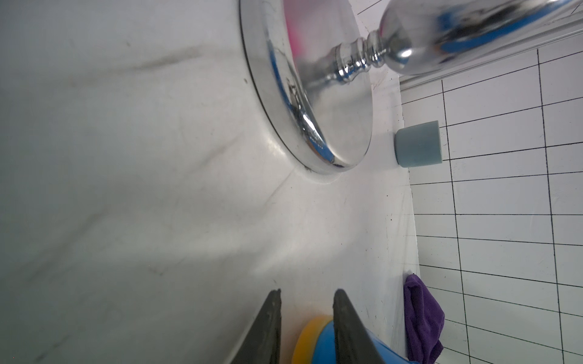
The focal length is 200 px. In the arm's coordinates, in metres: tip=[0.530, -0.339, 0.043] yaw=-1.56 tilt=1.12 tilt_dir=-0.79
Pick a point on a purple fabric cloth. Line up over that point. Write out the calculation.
Purple fabric cloth: at (424, 312)
Going straight down, the gripper lands at: (271, 291)
Gap right in the picture ≈ 0.357 m
Gap up in the picture ≈ -0.107 m
Picture right, in the arm's axes = (cos(yaw), sin(yaw)) = (cos(-1.56), sin(-1.56)) = (0.011, -1.000)
Picture up, in the arm's axes = (-sin(yaw), cos(yaw)) = (1.000, 0.011)
Move = gap right × picture right + gap up × picture up = 0.357 × (0.011, -1.000) + (-0.107) × (1.000, 0.011) = (-0.103, -0.358) m
Goal = tip + move = (0.530, -0.339) + (-0.103, -0.358) = (0.427, -0.697) m
Length of the move = √((-0.103)² + (-0.358)²) = 0.373 m
Lined up before moving (within 0.02 m)? 0.373 ≥ 0.02, so no
